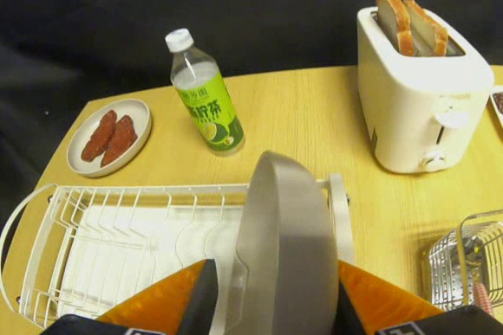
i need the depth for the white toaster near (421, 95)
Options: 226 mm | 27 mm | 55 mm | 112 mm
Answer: 226 mm
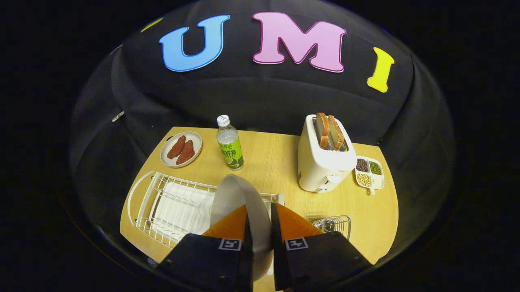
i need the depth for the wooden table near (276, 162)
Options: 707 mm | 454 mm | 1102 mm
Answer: 454 mm
